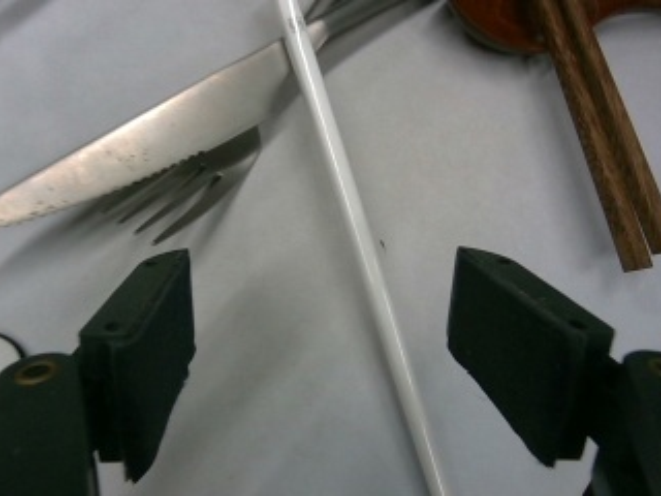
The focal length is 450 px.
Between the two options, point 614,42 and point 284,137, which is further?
point 614,42

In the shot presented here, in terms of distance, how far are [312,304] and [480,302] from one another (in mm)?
63

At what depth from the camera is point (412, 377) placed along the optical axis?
0.146 m

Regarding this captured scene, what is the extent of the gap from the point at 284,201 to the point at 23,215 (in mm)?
76

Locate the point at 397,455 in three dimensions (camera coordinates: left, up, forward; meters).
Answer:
(-0.020, -0.064, 0.139)

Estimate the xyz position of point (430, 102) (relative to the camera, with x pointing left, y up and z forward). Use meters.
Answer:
(-0.037, 0.054, 0.170)

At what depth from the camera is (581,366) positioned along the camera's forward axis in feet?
0.231

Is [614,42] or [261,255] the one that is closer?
[261,255]

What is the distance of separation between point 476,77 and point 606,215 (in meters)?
0.068

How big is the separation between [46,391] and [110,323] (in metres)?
0.014

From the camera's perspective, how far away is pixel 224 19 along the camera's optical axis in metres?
0.159

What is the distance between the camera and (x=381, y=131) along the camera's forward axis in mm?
163

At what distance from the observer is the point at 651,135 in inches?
7.46

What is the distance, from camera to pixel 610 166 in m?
0.160

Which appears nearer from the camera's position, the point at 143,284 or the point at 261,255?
the point at 143,284

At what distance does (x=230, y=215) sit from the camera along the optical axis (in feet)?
0.472

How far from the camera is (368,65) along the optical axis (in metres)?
0.168
